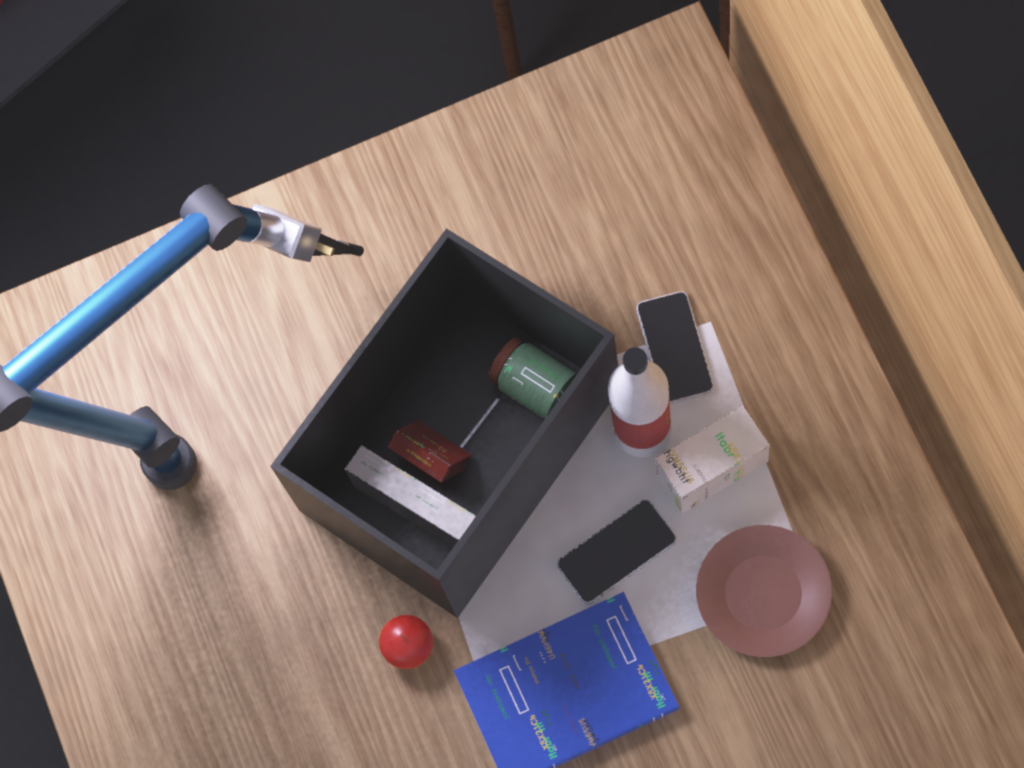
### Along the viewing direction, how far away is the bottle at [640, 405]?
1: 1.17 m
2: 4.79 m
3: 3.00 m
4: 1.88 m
3

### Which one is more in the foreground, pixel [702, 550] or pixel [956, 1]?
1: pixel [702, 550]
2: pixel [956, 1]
1

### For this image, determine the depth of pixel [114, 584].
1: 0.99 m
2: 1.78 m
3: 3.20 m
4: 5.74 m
3

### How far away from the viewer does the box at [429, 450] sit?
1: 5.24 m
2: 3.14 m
2

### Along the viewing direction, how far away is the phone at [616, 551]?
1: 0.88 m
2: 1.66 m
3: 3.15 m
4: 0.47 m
3

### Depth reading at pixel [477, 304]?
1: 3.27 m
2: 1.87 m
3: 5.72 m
1

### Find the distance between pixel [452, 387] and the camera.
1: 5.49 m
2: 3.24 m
2

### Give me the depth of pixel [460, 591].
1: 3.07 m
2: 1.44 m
1

